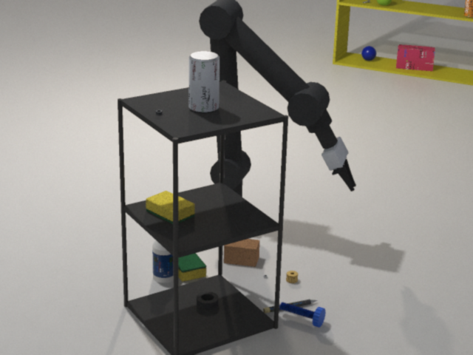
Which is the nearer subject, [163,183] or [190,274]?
[190,274]

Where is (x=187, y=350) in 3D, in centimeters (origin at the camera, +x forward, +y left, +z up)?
(213.8, 11.3, -39.7)

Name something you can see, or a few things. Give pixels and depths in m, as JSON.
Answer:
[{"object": "gear", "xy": [292, 276], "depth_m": 2.437}, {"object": "bolt", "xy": [306, 313], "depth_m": 2.264}]

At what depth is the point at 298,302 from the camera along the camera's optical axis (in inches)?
91.98

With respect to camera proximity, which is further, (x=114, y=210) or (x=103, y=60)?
(x=103, y=60)

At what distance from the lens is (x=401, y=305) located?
7.747ft

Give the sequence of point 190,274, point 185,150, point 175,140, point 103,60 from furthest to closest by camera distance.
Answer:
point 103,60 → point 185,150 → point 190,274 → point 175,140

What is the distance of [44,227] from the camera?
269.7 cm

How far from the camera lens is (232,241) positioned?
81.92 inches

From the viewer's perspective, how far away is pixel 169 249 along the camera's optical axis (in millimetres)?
2033

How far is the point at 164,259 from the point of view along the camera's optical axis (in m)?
2.40

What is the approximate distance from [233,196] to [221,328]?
1.041 feet

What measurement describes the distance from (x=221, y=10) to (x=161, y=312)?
2.596 feet

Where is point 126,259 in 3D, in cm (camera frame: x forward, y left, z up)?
(226.8, 26.8, -20.0)

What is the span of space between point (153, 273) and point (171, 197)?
0.34m

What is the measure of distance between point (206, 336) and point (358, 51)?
8.060 feet

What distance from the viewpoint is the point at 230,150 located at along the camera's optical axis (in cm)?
260.5

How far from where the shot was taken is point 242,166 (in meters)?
2.63
